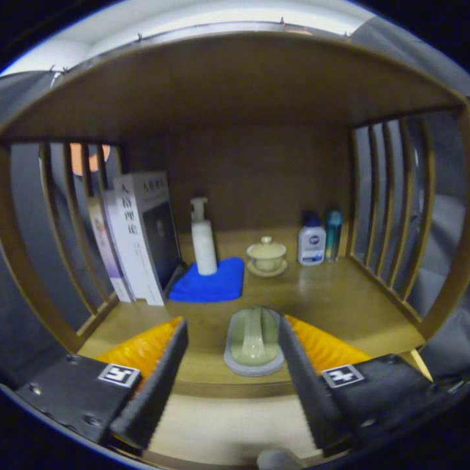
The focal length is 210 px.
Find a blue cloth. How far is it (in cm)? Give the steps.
Location: (216, 288)
Edge pixels: (177, 281), (242, 279)
Apparent size = sqrt((242 - 177)**2 + (281 - 279)**2) = 65 px
Physical size ~ 12.9 cm
Depth = focal length * physical size / apparent size = 210 * 12.9 / 65 = 41.7 cm
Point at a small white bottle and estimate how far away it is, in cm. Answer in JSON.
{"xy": [312, 234], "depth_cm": 44.1}
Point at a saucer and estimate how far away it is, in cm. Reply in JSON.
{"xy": [254, 269], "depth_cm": 45.3}
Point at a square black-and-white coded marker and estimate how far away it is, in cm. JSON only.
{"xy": [341, 376], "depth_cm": 5.7}
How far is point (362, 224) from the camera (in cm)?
43.3
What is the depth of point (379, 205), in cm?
33.5
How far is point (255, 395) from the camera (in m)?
0.175
